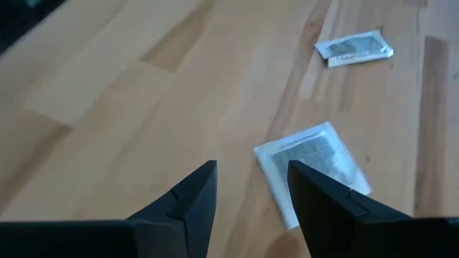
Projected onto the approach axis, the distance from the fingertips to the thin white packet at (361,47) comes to 11cm.
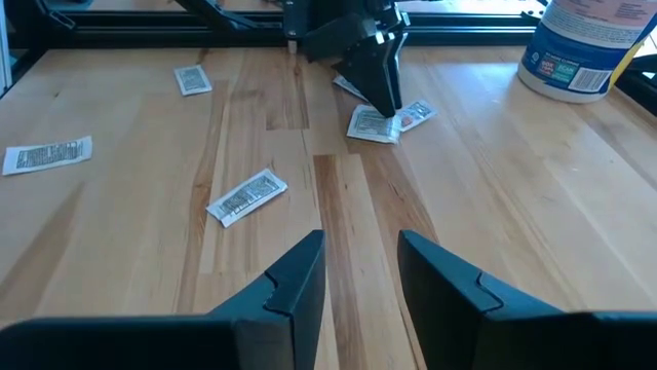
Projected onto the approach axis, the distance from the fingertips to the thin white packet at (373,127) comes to 24cm.
